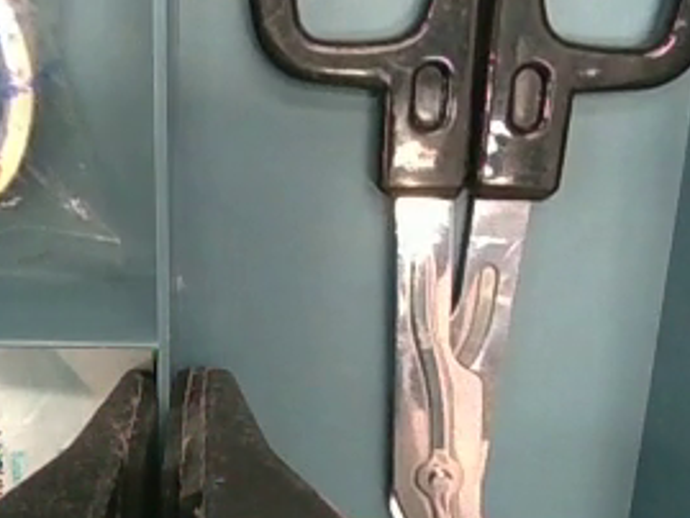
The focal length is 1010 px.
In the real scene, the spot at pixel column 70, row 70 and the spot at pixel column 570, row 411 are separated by 3 inches, point to point.
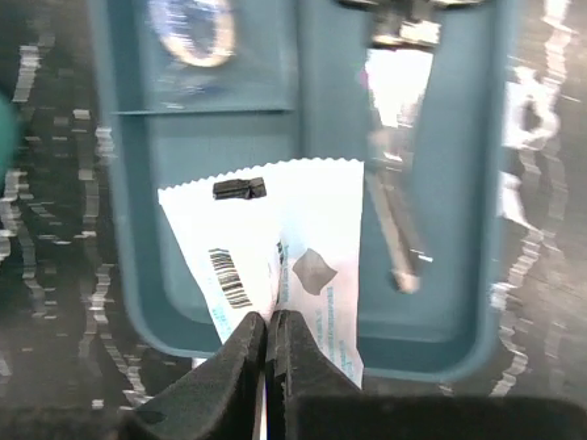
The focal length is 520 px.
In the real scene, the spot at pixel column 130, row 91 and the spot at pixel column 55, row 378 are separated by 7 inches, point to point.
